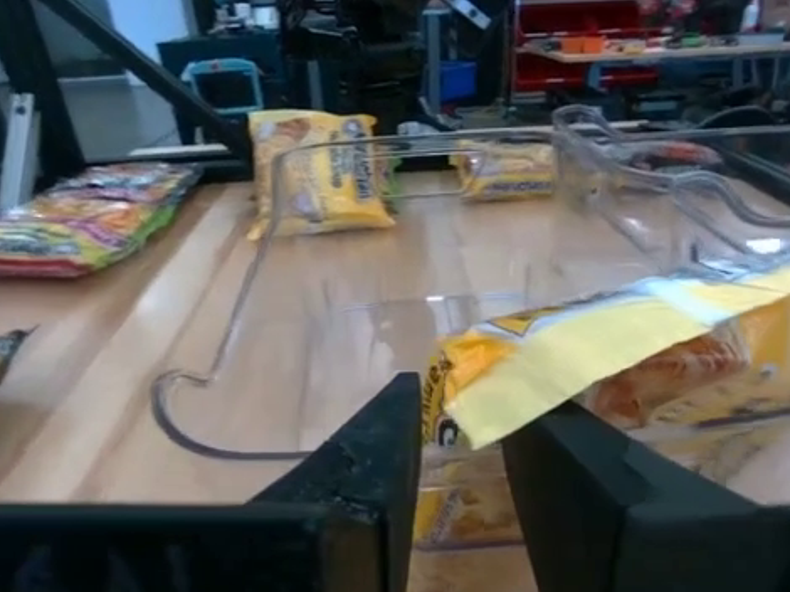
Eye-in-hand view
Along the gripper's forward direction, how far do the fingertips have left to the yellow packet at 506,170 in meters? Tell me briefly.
0.425 metres ahead.
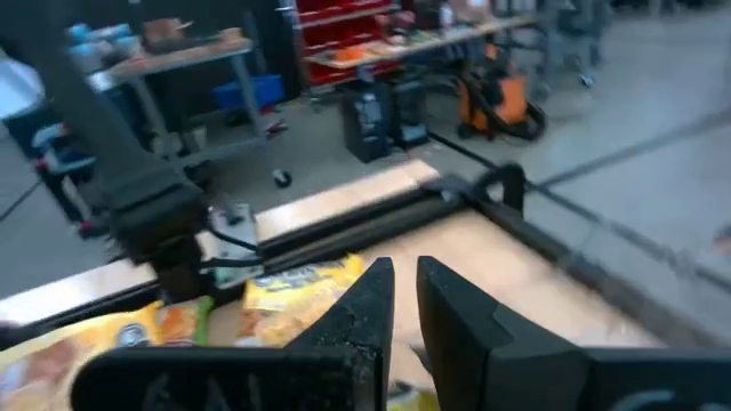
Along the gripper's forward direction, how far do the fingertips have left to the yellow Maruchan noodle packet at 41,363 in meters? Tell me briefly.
0.123 metres ahead.
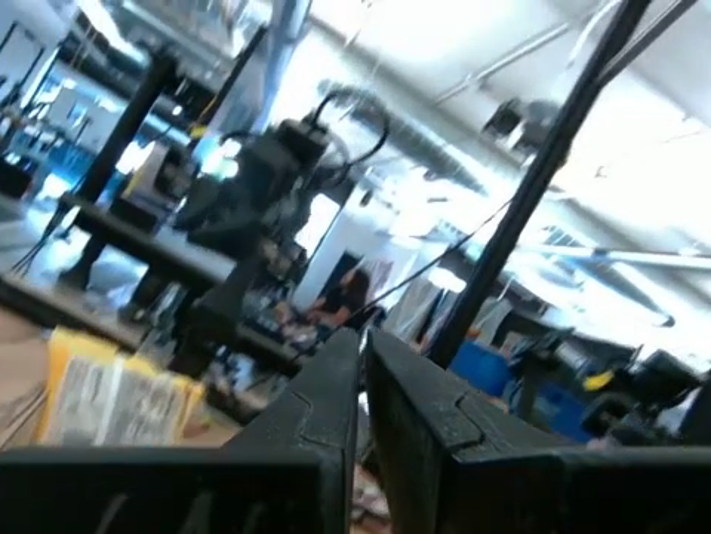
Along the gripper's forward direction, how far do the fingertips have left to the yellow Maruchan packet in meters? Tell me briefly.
0.216 metres ahead.
